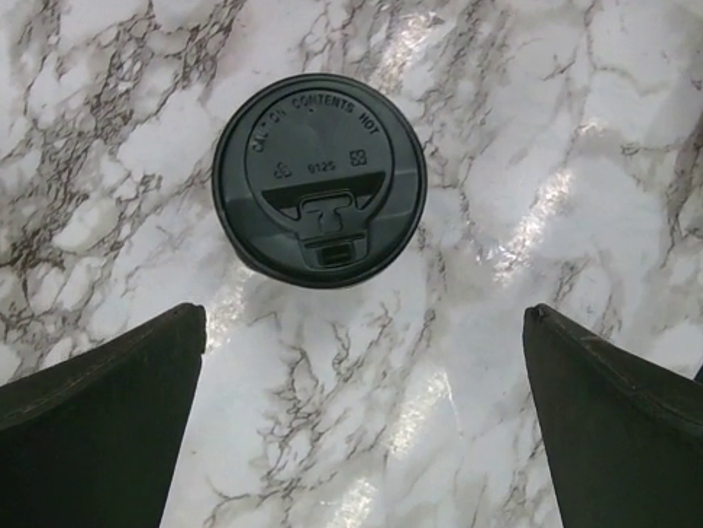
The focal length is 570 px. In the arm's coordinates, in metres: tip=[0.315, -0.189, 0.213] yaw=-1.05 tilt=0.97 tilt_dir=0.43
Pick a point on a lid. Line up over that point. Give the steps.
Lid: at (319, 174)
Spot straight below the gripper: (335, 307)
Gap right in the image ≈ -0.010 m
Gap up in the image ≈ 0.054 m
Image right, in the arm's axes = (cos(yaw), sin(yaw)) = (cos(-1.05), sin(-1.05)) = (0.498, -0.867)
Image up, in the arm's axes = (-sin(yaw), cos(yaw)) = (0.867, 0.498)
Move = gap right × image right + gap up × image up = -0.010 × (0.498, -0.867) + 0.054 × (0.867, 0.498) = (0.042, 0.036) m
Target = tip + move = (0.315, -0.189) + (0.042, 0.036) = (0.357, -0.153) m
Length of the move = √(0.042² + 0.036²) = 0.055 m
Already lined up (within 0.02 m)? 0.055 ≥ 0.02, so no
